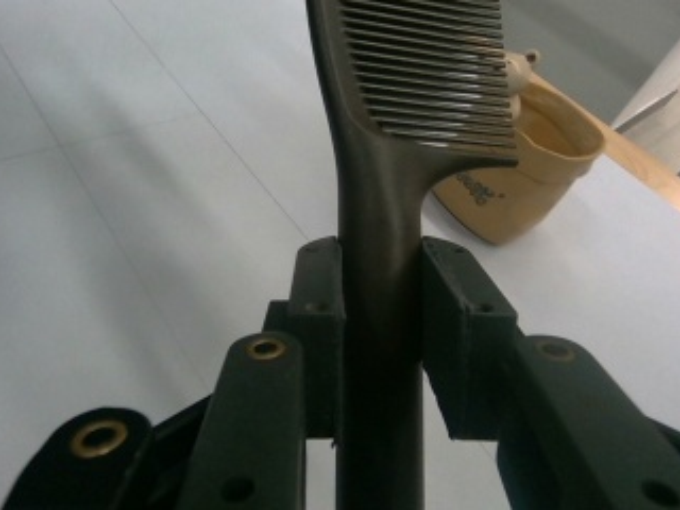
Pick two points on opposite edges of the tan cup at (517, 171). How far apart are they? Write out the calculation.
True size: about 10.0 cm
Opposite edges: (467, 227), (577, 106)
Size in the image = sqrt((577 - 467)^2 + (227 - 106)^2) = 164 px
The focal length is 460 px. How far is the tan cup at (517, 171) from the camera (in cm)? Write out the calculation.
Depth = focal length * true size / size in the image = 460 * 10.0 / 164 = 28.0 cm
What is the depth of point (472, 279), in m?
0.081
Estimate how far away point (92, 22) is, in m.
0.354
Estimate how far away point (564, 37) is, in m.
1.569
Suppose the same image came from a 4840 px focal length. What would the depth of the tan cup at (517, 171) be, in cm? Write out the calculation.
Depth = focal length * true size / size in the image = 4840 * 10.0 / 164 = 295.1 cm
